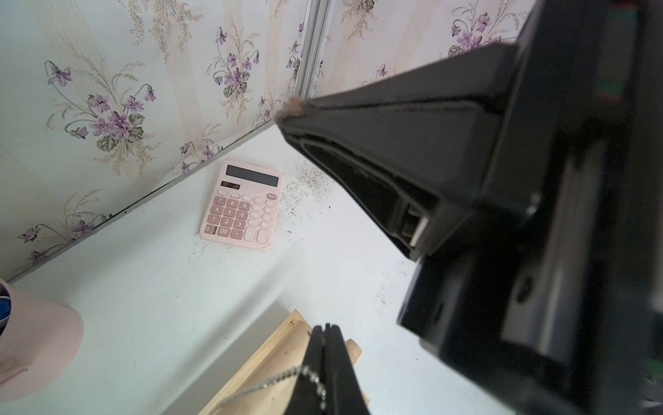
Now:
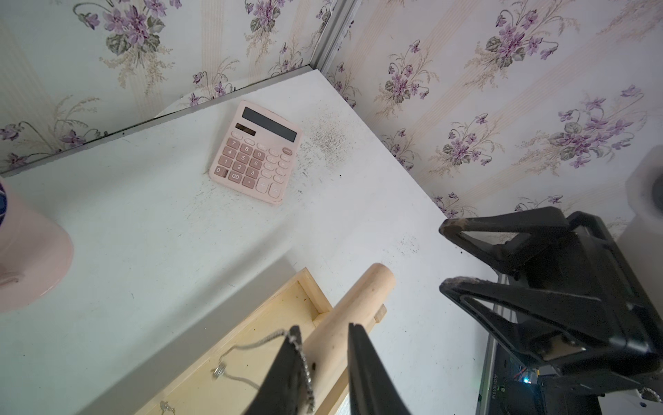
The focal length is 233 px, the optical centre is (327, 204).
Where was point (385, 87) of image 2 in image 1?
hidden
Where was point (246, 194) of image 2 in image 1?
[236, 245]
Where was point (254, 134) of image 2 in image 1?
[238, 187]
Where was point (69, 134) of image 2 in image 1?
[79, 224]
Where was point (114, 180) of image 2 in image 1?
[117, 257]
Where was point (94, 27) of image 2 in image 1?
[85, 137]
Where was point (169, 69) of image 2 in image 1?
[157, 149]
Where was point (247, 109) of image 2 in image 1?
[229, 166]
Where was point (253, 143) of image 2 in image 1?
[238, 196]
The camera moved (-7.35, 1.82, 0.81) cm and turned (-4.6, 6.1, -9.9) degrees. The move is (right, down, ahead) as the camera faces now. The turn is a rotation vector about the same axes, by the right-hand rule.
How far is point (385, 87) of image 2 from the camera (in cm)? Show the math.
Same point in image 1: hidden, so can't triangulate
Depth by eye: about 59.8 cm
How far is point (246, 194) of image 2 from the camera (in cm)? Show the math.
Same point in image 1: (236, 245)
Lens distortion: small
Corrected for the turn = (236, 245) rotated by (4.6, -6.1, 9.9) degrees = (203, 209)
Parallax in x = 203 - 246 = -43 px
Pixels from centre = 203 - 327 = -124 px
Depth = (focal length * move right - pixels from centre * move ahead) / parallax = (233 * (-7.35) - (-124) * 0.81) / (-43) = (-1712.55 - (-100.44)) / (-43) = -1612.11 / (-43) = 37.5 cm
